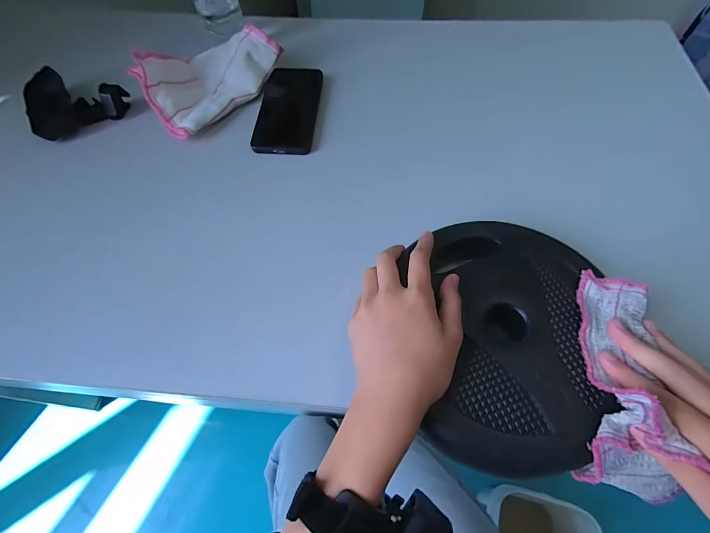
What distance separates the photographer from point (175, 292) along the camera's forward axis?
125.4cm

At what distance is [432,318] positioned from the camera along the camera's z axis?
0.803 ft

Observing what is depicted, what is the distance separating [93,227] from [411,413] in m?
1.05

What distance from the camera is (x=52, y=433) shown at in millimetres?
1006

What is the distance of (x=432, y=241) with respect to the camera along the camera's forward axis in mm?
307

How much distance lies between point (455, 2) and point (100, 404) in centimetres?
194.4

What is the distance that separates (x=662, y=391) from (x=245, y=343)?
1.46 metres

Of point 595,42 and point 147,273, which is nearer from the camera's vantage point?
point 595,42

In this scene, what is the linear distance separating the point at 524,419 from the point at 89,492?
113.9 cm

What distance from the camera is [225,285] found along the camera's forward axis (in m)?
1.41

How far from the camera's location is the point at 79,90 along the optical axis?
0.47 metres

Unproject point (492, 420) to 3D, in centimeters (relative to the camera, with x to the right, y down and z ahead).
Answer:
(9.5, 10.6, 24.3)

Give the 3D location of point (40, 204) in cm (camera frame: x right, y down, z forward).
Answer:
(-69.4, -13.7, 77.3)

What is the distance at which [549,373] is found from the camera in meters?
0.26

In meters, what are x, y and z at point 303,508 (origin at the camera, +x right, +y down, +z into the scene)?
(-0.029, 0.137, 0.198)

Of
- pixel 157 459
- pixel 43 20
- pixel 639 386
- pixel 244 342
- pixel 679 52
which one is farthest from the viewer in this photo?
pixel 244 342

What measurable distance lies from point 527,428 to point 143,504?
1.02m

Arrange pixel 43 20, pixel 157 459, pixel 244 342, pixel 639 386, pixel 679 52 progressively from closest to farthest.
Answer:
pixel 639 386
pixel 679 52
pixel 157 459
pixel 43 20
pixel 244 342

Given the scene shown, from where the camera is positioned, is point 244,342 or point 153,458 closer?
point 153,458

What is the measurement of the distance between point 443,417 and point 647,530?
0.77 metres

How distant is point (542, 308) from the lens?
0.28 metres

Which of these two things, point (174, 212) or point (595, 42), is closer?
point (595, 42)

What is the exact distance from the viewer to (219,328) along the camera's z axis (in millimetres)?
1405
